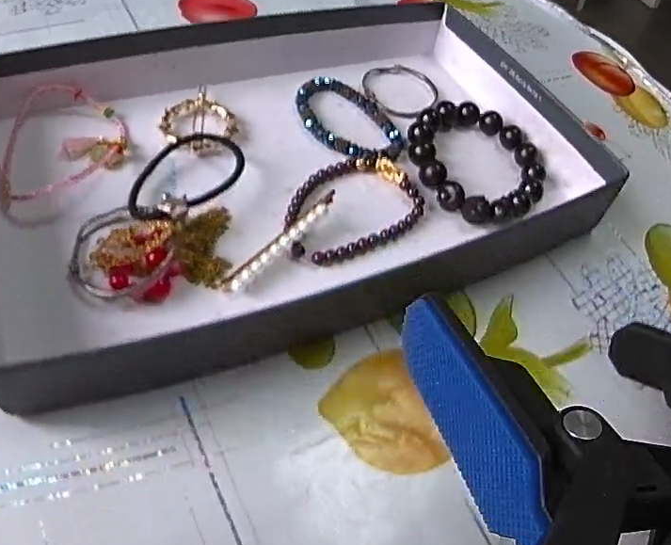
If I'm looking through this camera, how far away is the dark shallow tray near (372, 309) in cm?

Approximately 22.2 cm.

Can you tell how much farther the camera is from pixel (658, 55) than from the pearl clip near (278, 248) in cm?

Pixel (658, 55) sits 205.4 cm further back.

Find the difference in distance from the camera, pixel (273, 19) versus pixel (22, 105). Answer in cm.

Pixel (273, 19) sits 4.2 cm further back.

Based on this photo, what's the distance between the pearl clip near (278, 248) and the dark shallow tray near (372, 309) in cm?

4.7 cm or so.

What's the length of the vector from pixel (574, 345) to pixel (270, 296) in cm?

Roughly 14.1 cm.

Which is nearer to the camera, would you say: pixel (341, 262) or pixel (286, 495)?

Pixel (286, 495), I think.

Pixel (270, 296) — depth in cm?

Roughly 22.9 cm.

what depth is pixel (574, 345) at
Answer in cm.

Maybe 25.1 cm.

